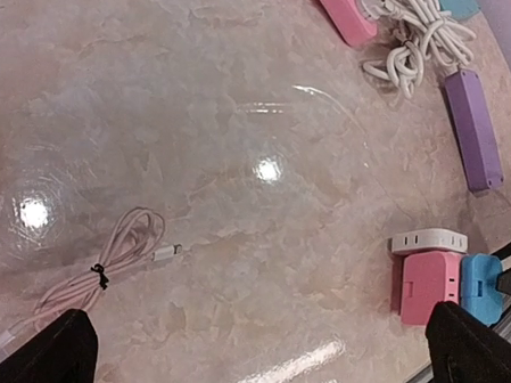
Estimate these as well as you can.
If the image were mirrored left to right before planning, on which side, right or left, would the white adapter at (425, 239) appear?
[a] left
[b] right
a
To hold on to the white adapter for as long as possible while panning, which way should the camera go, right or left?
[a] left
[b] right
b
